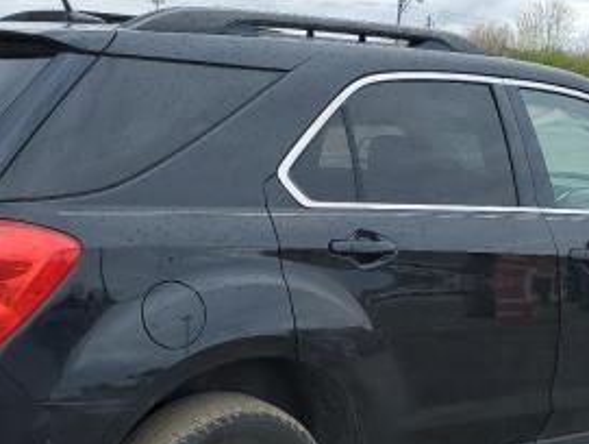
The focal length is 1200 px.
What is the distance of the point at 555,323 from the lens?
159 inches

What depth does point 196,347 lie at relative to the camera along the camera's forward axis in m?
3.14

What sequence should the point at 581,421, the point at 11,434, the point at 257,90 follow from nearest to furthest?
the point at 11,434 → the point at 257,90 → the point at 581,421

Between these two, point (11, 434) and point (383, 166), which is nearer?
point (11, 434)

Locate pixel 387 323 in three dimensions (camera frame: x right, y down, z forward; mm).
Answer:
(278, 301, 3570)

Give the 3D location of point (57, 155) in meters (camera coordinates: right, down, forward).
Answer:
(-0.61, -0.17, 3.12)

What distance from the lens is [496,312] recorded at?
12.7 feet

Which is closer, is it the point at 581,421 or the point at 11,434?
the point at 11,434

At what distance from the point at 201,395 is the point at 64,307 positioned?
517 millimetres

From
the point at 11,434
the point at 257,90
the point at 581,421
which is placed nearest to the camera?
the point at 11,434

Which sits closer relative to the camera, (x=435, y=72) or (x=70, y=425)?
(x=70, y=425)

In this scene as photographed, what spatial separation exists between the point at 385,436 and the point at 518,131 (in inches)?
46.4

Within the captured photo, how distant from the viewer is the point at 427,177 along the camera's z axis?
12.6ft

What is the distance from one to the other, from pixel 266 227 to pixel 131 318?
0.51 metres

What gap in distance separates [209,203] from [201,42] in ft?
1.67

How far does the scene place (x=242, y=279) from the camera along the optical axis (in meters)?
3.26

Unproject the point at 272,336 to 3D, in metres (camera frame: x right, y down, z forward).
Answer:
(-0.06, 0.31, 3.29)

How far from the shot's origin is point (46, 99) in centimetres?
318

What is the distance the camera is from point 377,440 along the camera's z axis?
11.9ft

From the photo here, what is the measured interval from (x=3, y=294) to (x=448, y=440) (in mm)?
1601

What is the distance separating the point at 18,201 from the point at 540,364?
74.2 inches

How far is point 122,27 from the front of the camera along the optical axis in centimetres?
349

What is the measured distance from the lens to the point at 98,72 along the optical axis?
3.27 meters
